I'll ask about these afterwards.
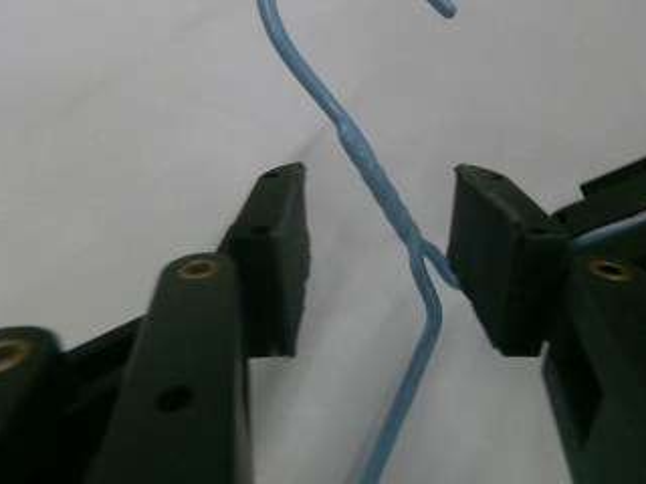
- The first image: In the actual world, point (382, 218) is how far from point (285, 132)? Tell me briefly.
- They're about 51mm apart.
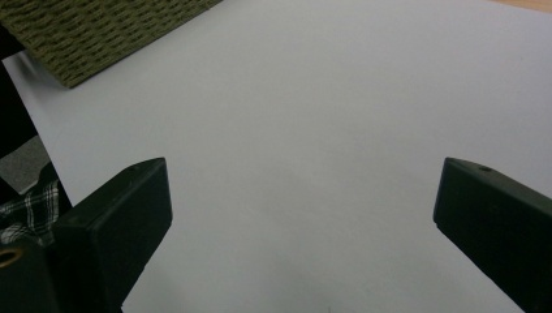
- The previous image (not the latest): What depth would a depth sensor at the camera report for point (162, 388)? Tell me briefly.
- Looks like 57mm.
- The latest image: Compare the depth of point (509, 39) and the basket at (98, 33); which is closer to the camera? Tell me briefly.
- I'd say point (509, 39).
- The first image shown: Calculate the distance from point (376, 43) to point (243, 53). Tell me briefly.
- The distance is about 63mm.
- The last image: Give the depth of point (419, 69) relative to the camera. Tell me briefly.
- Approximately 294mm.
